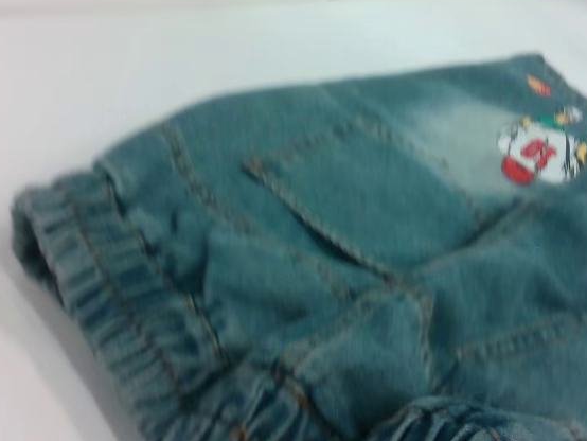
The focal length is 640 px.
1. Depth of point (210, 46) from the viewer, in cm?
Its depth is about 43.6 cm.
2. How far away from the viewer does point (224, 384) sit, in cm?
Somewhere near 24.6 cm.
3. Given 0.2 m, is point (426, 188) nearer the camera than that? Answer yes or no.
no
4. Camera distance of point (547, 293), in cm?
Roughly 34.4 cm from the viewpoint.
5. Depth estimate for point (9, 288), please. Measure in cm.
It's about 26.8 cm away.
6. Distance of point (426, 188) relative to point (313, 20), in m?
0.210 m
